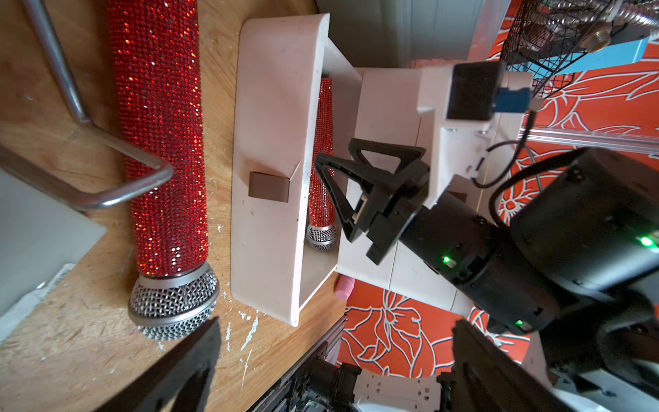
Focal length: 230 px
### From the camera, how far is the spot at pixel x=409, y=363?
roughly 773mm

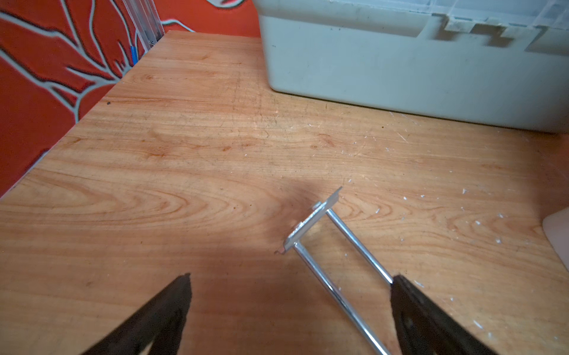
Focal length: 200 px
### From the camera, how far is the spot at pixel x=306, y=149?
roughly 217mm

